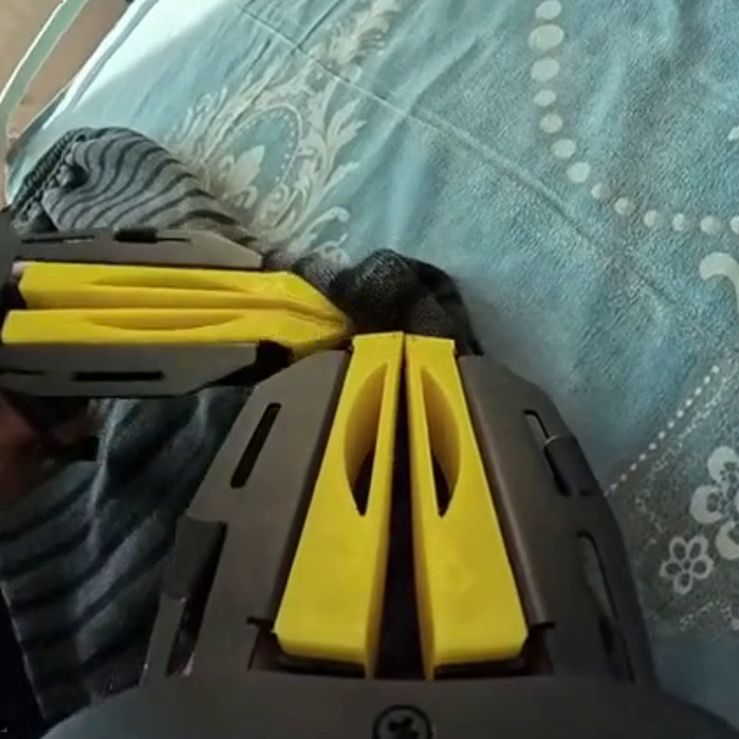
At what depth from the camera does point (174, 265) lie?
0.155 meters

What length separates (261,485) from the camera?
0.080 metres

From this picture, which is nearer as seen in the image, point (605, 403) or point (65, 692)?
point (605, 403)

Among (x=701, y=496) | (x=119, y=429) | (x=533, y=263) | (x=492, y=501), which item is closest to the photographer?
(x=492, y=501)

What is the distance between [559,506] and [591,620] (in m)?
0.020

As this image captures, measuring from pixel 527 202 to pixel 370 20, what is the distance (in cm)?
16.8

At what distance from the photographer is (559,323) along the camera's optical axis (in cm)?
14.9

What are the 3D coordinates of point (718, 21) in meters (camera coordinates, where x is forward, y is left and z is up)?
(0.128, -0.133, 0.134)

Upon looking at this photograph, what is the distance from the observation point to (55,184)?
1.085 feet

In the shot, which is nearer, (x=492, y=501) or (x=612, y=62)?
(x=492, y=501)

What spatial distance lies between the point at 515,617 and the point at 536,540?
0.013 metres

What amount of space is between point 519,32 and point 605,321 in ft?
0.463

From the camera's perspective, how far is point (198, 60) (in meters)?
0.343

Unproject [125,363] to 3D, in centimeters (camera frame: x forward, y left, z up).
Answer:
(13.5, 7.2, 0.1)

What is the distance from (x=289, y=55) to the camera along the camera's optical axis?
0.270 meters

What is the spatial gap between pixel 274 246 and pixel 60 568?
0.224 m

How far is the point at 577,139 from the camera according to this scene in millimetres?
157

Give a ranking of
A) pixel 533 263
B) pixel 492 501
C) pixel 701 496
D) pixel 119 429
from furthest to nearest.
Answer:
pixel 119 429 → pixel 533 263 → pixel 701 496 → pixel 492 501

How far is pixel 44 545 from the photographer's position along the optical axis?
0.252m

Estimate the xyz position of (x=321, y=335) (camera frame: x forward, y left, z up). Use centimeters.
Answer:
(15.5, 1.5, 1.1)

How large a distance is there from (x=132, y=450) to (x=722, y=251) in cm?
26.6

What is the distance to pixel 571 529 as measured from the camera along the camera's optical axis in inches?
2.80

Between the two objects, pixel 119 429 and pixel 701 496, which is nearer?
pixel 701 496
